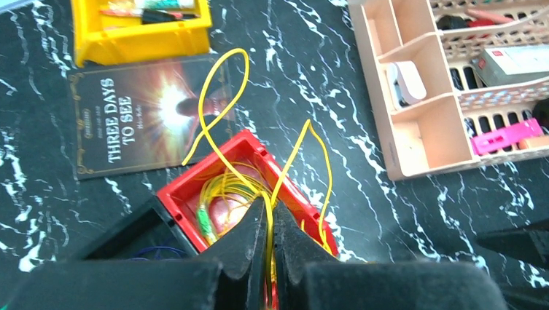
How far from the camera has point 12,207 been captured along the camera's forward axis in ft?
1.26

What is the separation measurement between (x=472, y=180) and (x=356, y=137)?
174 mm

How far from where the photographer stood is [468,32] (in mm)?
395

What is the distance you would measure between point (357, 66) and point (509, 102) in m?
0.22

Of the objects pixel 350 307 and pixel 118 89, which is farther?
pixel 118 89

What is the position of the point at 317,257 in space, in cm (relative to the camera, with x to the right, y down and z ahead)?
(1.1, 2.6, 7.8)

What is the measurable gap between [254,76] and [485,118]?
0.34m

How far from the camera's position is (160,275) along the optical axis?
0.105ft

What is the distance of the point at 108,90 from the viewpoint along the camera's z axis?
0.41 metres

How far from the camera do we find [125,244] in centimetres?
36.8

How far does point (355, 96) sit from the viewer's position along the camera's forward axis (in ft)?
1.49

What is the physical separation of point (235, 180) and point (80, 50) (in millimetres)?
248

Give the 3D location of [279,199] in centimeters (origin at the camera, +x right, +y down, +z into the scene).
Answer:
(0.6, 5.1, 36.4)

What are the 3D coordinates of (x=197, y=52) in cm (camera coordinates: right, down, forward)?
(-10.4, -13.8, 43.1)

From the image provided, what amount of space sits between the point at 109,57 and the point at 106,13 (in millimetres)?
90

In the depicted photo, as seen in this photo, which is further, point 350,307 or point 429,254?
point 429,254

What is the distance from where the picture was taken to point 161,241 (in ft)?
1.26

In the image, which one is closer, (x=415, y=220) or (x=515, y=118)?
(x=415, y=220)

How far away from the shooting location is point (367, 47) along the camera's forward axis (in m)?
0.44

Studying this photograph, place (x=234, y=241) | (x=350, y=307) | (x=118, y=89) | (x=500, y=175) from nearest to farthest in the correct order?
1. (x=350, y=307)
2. (x=234, y=241)
3. (x=118, y=89)
4. (x=500, y=175)

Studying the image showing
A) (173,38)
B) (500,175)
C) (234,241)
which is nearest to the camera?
(234,241)

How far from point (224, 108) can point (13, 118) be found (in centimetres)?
27.6

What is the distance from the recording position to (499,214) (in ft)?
1.41
